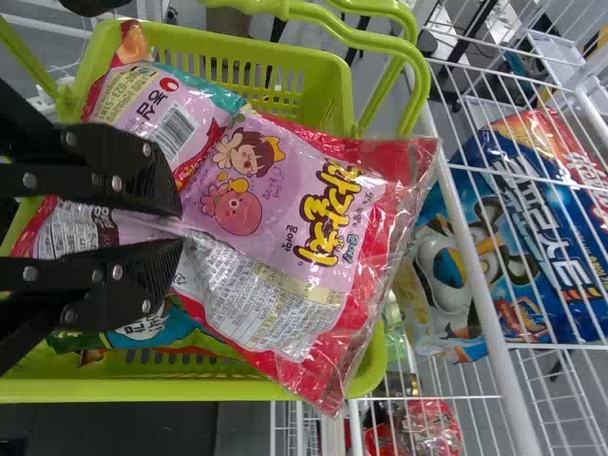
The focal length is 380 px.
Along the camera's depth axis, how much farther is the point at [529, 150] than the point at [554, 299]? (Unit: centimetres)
approximately 5.7 centimeters
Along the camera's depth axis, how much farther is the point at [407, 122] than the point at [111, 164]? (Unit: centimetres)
approximately 12.0 centimeters
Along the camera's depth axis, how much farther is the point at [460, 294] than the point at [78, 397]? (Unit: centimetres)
approximately 23.2 centimeters
